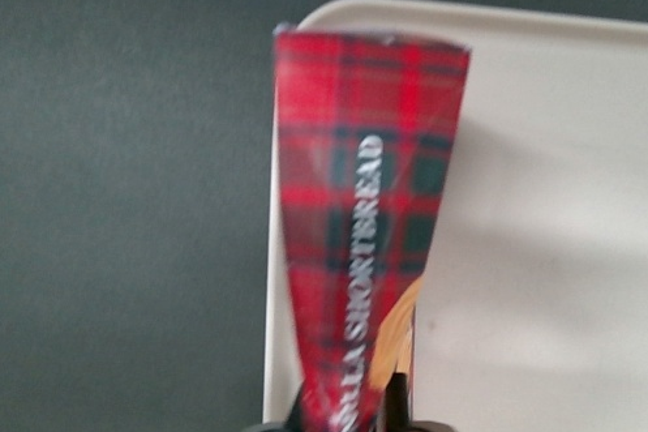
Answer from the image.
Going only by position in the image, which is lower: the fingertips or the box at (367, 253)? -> The fingertips.
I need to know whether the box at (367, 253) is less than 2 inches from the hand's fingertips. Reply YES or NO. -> NO.
